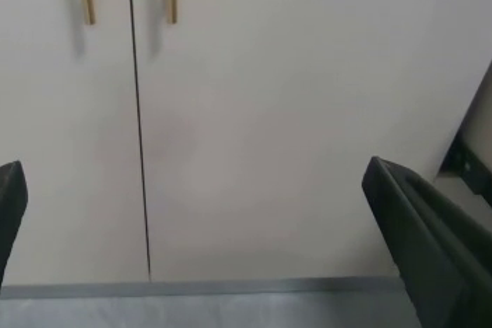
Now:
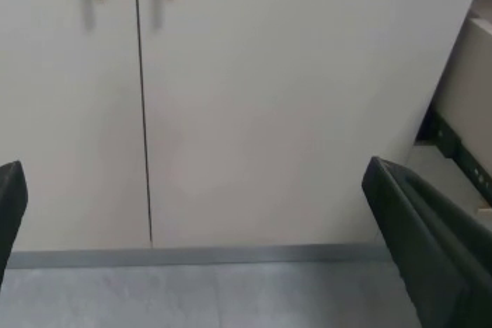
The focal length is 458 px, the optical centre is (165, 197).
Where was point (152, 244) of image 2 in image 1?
[150, 277]
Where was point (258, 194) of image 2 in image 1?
[265, 226]
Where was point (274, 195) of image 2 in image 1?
[282, 228]
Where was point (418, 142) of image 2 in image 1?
[442, 172]
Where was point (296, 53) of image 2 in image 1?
[310, 81]
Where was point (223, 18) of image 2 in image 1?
[230, 43]
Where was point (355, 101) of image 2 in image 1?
[374, 131]
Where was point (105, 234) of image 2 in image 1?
[100, 268]
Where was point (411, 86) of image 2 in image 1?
[436, 114]
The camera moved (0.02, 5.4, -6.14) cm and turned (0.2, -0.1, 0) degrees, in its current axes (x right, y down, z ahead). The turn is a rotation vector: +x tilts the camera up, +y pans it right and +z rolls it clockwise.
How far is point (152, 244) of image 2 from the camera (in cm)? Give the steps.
Match in image 1: (150, 277)
Lens distortion: small
Without the rotation = (150, 277) rotated by (-0.2, 0.1, 0) degrees = (151, 279)
Shift in y = 279 - 244 = 35 px
Pixels from centre = 279 - 197 = 82 px
Depth = (focal length * move down - pixels from centre * move ahead) / shift = (458 * 5.4 - 82 * (-6.14)) / 35 = (2473.2 - (-503.48)) / 35 = 2976.68 / 35 = 85.0 cm
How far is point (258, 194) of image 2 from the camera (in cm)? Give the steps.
Match in image 1: (265, 226)
Lens distortion: small
Without the rotation = (265, 226) rotated by (-0.2, 0.1, 0) degrees = (266, 228)
Shift in y = 228 - 194 = 34 px
Pixels from centre = 228 - 197 = 31 px
Depth = (focal length * move down - pixels from centre * move ahead) / shift = (458 * 5.4 - 31 * (-6.14)) / 34 = (2473.2 - (-190.34)) / 34 = 2663.54 / 34 = 78.3 cm
